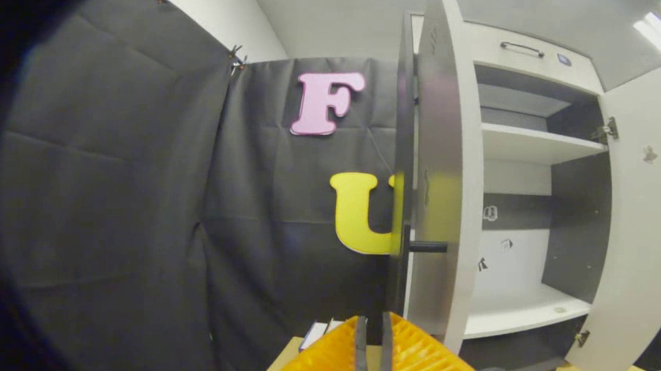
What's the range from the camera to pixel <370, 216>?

0.717 meters

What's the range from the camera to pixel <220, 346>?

0.697 meters

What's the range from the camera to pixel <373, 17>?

1.502 meters

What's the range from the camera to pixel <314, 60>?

0.888 meters

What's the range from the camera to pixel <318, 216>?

0.734 meters

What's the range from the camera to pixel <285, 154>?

0.801 meters

